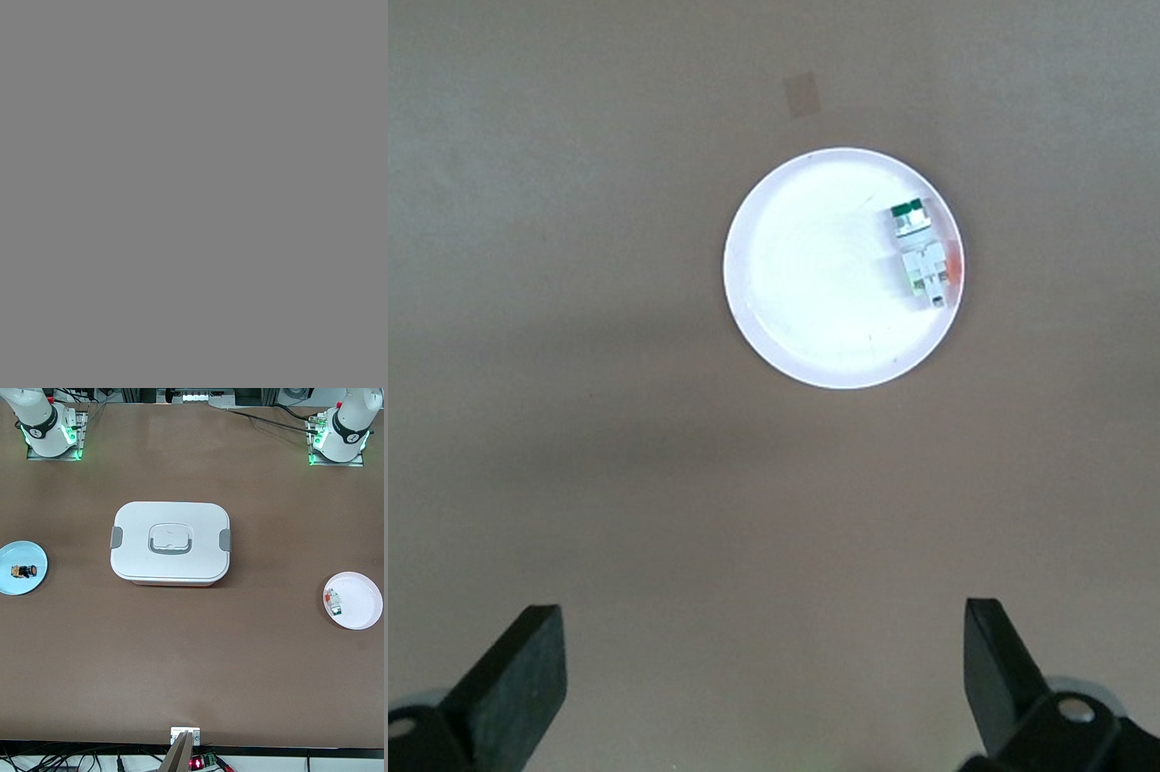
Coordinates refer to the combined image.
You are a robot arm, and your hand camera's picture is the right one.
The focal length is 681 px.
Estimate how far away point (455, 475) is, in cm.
60.4
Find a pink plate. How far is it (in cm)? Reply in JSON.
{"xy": [845, 268], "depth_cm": 53.6}
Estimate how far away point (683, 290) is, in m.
0.55
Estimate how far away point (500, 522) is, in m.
0.61
